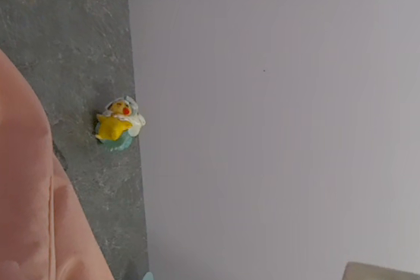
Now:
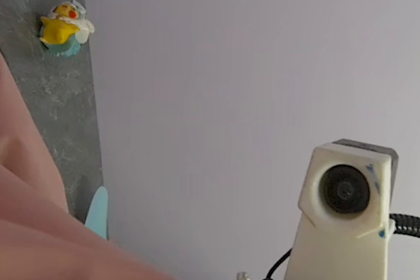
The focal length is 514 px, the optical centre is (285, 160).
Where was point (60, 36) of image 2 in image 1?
[114, 132]
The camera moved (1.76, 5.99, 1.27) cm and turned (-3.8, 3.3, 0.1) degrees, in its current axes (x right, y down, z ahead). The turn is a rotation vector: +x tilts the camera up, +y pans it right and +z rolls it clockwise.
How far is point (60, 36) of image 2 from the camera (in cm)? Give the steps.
Match in image 1: (114, 132)
Lens distortion: small, but non-square pixels can throw off triangulation
Depth ≈ 56.7 cm
